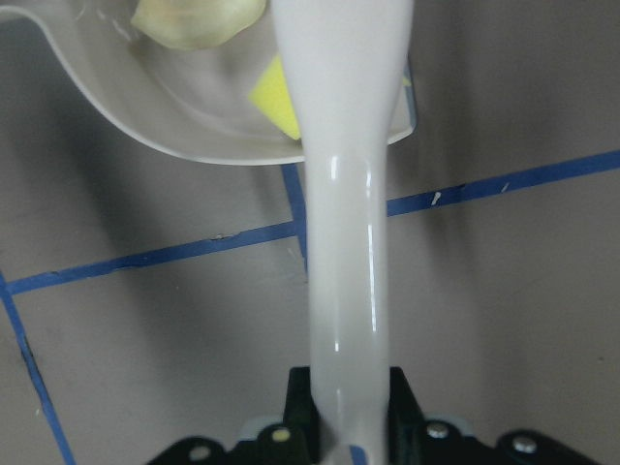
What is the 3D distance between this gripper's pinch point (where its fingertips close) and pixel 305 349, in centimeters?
14.7

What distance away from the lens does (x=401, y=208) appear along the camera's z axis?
0.885 ft

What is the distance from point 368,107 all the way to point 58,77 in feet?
0.82

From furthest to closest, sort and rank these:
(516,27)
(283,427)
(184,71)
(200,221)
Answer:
1. (200,221)
2. (184,71)
3. (516,27)
4. (283,427)

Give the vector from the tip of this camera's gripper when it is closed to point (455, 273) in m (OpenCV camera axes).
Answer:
(0.076, -0.034, 0.113)

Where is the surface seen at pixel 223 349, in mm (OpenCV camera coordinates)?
(-62, 81, 316)

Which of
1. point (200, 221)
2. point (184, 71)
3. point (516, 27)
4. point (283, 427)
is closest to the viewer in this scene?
point (283, 427)

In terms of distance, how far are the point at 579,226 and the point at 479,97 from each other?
93mm

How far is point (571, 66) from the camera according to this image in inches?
9.27

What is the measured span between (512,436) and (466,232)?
171 millimetres

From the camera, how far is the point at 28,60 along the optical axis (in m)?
0.29

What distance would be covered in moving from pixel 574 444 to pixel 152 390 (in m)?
0.29

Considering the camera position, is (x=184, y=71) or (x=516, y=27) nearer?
(x=516, y=27)

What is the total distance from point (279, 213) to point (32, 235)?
0.604 feet

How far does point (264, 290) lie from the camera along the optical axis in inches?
11.77

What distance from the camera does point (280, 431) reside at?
0.372ft

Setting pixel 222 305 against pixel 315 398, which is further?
pixel 222 305

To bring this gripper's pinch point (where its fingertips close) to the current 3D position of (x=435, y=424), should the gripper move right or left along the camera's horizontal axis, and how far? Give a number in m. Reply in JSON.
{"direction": "right", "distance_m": 0.019}

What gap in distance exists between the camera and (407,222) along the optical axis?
27.1cm

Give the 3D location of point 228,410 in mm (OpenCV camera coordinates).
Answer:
(-61, 129, 328)

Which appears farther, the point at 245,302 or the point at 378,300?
the point at 245,302

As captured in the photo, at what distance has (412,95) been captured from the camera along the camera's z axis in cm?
25.2

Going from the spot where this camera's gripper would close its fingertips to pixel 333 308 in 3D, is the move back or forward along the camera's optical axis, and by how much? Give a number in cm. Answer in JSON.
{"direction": "back", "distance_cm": 3.4}

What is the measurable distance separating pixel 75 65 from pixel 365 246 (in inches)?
7.95

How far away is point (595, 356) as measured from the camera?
0.27 meters

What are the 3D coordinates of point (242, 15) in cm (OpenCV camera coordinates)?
(-3.9, -12.3, 25.3)

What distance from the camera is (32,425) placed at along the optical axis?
0.37m
